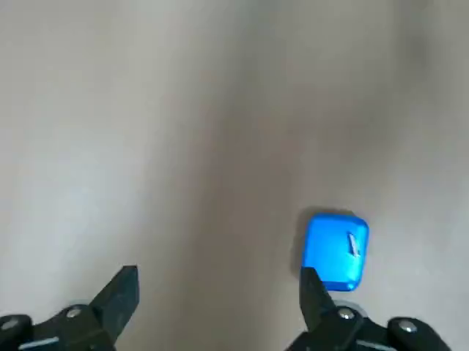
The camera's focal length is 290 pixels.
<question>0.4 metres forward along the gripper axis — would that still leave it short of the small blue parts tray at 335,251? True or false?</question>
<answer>False</answer>
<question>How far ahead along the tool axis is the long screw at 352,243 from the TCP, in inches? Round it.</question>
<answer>8 inches</answer>
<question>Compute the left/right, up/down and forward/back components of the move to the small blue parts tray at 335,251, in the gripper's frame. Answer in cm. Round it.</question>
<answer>Right by 13 centimetres / down by 7 centimetres / forward by 21 centimetres</answer>
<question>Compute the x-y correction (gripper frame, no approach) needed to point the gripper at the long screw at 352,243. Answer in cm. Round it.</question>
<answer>Right by 16 centimetres / down by 6 centimetres</answer>
